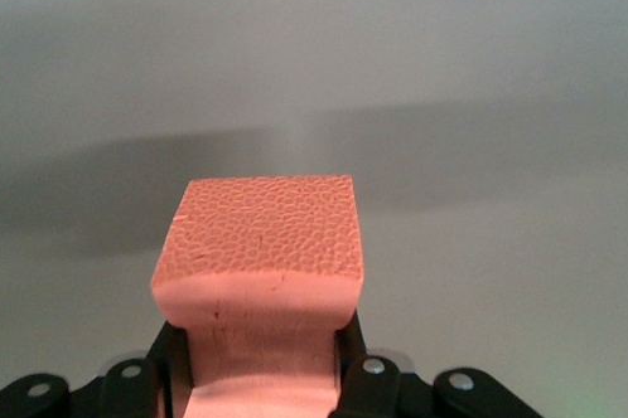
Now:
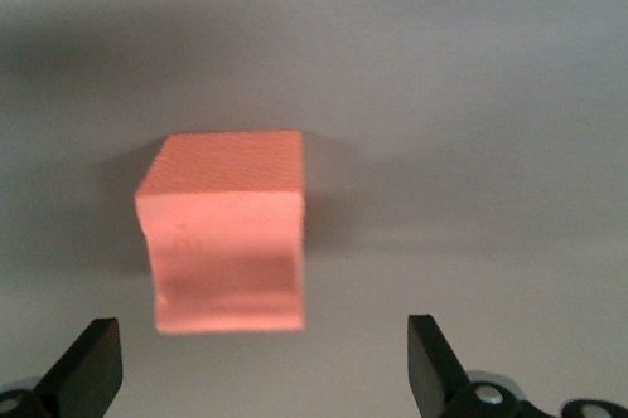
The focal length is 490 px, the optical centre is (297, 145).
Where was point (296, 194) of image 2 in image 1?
moved
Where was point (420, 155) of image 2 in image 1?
[216, 164]
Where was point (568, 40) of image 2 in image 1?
[316, 74]
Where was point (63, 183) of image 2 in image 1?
out of view
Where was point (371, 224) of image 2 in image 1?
hidden
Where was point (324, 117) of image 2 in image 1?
[134, 137]
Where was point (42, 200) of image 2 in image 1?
out of view
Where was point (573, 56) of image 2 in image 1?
[323, 85]
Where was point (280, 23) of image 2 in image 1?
[87, 66]
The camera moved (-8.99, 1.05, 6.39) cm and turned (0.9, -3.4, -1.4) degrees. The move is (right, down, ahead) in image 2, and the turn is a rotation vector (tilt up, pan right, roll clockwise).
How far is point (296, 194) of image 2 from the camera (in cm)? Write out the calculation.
Match in image 1: it moved, so can't triangulate
Estimated depth ≈ 16.8 cm
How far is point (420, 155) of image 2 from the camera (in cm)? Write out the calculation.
Match in image 1: (216, 164)
Lens distortion: small
Without the rotation = (216, 164) rotated by (-0.9, 3.4, 1.4) degrees = (245, 170)
Disparity in x = 245 − 420 = -175 px
Pixels from centre = 245 − 297 = -52 px
Depth = (focal length × move right − pixels from centre × move ahead) ÷ disparity = (490 × (-8.99) − (-52) × 6.39) ÷ (-175) = (-4405.1 − (-332.28)) ÷ (-175) = -4072.82 ÷ (-175) = 23.3 cm
